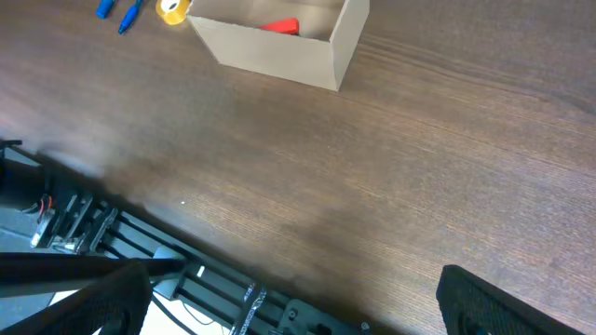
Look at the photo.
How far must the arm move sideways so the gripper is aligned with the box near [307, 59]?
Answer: 1.3 cm to the right
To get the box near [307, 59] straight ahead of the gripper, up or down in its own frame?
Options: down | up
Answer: up
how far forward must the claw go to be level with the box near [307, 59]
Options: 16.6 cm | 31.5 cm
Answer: 31.5 cm
